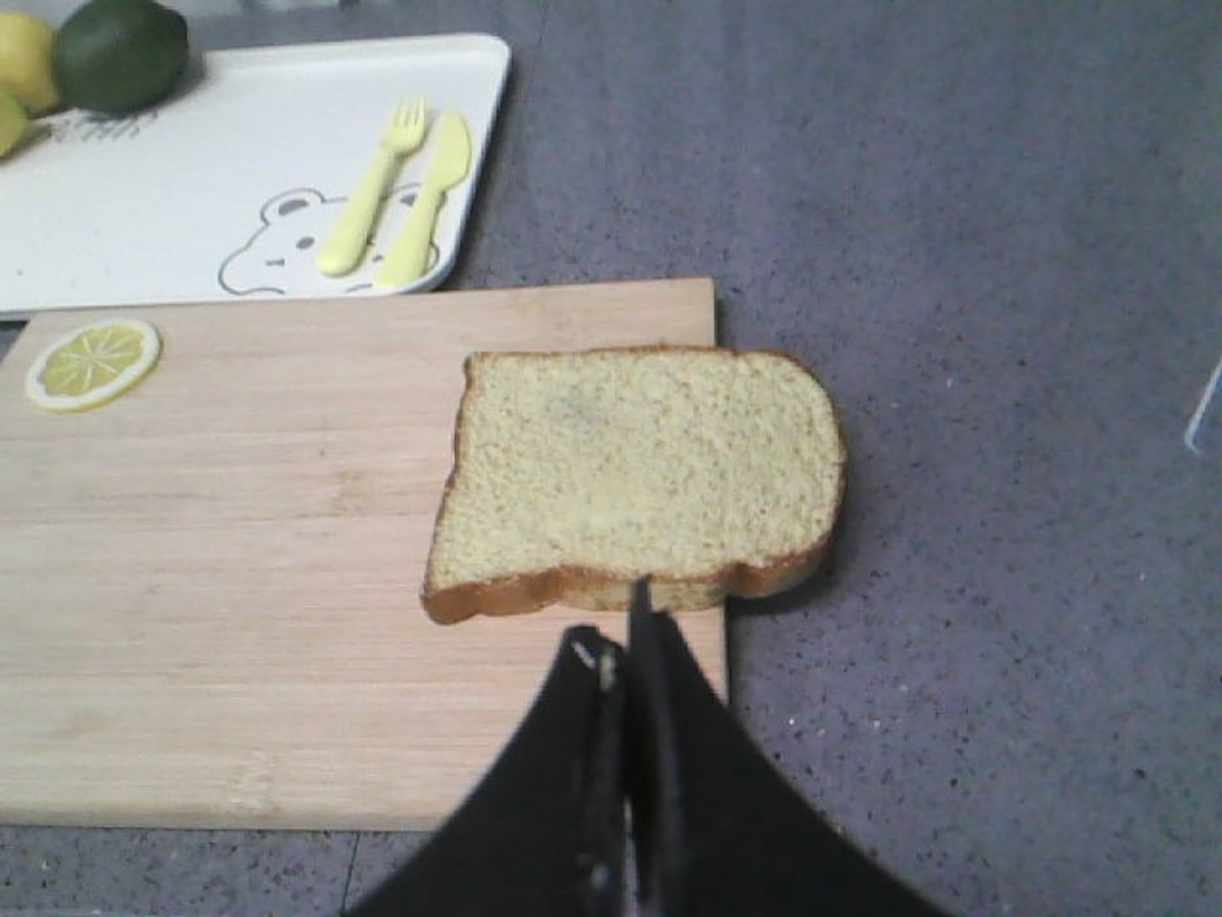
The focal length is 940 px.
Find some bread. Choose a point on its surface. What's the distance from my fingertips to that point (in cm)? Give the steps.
Where the fingertips would meet: pixel (629, 694), depth ≈ 11.7 cm
Bread: pixel (684, 467), depth ≈ 32.6 cm
Forward = object depth − fingertip depth = 32.6 − 11.7 = 20.9 cm
Right of the fingertips ≈ 2.5 cm
Down from the fingertips ≈ -2.1 cm
Distance = √(forward² + right² + down²) = √(20.9² + 2.5² + (-2.1)²) = 21.2 cm
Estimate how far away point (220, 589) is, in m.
0.34
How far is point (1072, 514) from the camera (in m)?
0.33
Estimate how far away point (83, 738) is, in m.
0.30
